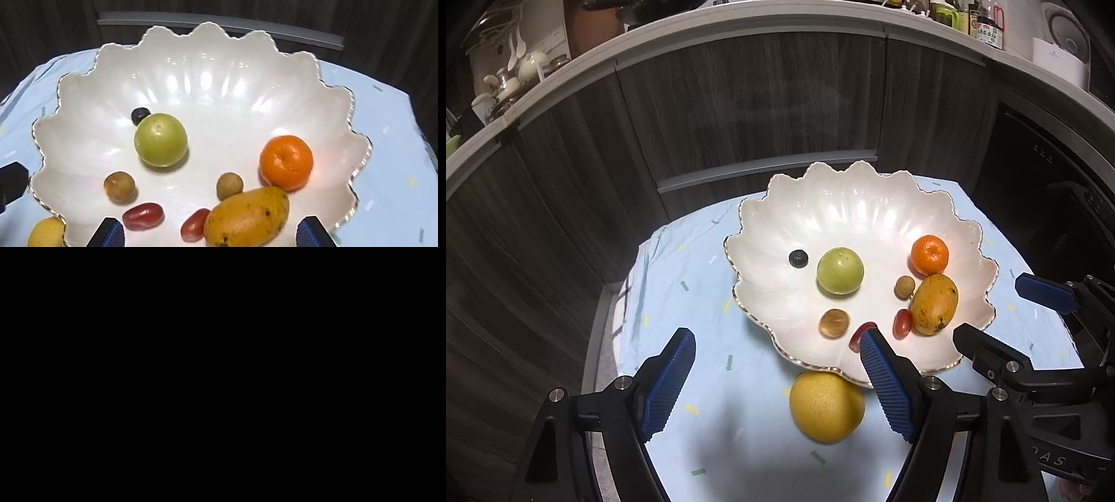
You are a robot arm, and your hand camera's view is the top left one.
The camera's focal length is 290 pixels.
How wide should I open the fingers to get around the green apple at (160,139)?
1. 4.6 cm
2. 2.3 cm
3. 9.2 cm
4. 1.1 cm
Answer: 1.
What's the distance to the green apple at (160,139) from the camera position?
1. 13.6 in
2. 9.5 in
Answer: 2.
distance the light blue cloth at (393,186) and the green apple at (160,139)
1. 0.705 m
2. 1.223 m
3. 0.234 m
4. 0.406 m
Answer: 3.
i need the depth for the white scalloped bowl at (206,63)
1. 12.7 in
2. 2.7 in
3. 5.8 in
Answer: 1.
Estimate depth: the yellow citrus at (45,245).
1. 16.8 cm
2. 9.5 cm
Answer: 1.
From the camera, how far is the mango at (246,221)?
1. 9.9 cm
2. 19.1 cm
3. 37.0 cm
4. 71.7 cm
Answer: 2.
